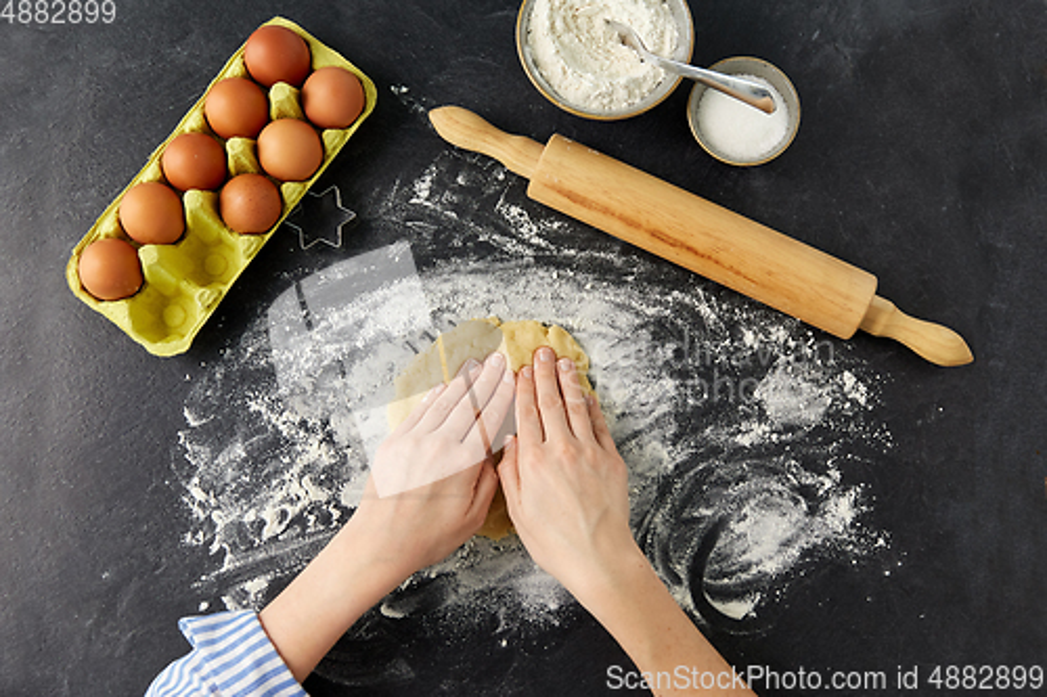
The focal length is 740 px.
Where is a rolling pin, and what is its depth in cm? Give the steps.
Pixel: (702, 237)
Edge pixels: (430, 111), (970, 358)
Size in the image = √((970 - 430)² + (358 - 111)²) = 594 px
Physical size ≈ 41.7 cm
Depth = focal length · physical size / size in the image = 740 · 41.7 / 594 = 51.9 cm
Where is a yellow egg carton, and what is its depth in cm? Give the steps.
Pixel: (208, 235)
Edge pixels: (128, 331), (329, 51)
Size in the image = √((329 - 128)² + (331 - 51)²) = 345 px
Physical size ≈ 24.9 cm
Depth = focal length · physical size / size in the image = 740 · 24.9 / 345 = 53.4 cm
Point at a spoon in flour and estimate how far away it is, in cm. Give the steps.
Pixel: (698, 72)
Edge pixels: (606, 19), (775, 107)
Size in the image = √((775 - 606)² + (107 - 19)²) = 191 px
Physical size ≈ 12.9 cm
Depth = focal length · physical size / size in the image = 740 · 12.9 / 191 = 50.0 cm
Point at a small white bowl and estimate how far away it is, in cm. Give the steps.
Pixel: (756, 72)
Edge pixels: (698, 141), (788, 80)
Size in the image = √((788 - 698)² + (141 - 80)²) = 109 px
Physical size ≈ 8.0 cm
Depth = focal length · physical size / size in the image = 740 · 8.0 / 109 = 54.3 cm
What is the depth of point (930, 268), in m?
0.563
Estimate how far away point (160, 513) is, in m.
0.554
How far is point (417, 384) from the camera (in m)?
0.563
